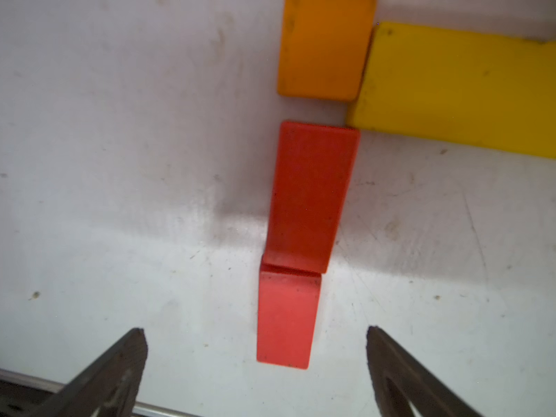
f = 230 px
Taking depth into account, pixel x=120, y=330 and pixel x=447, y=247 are 8.1 inches apart.
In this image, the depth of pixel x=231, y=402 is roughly 6.9 inches.
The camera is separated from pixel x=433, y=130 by 3.3 inches.
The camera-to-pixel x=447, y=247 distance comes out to 4.6 inches.
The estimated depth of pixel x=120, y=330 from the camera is 6.2 inches.
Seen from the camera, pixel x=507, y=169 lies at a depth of 4.0 inches.
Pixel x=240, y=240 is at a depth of 4.9 inches.
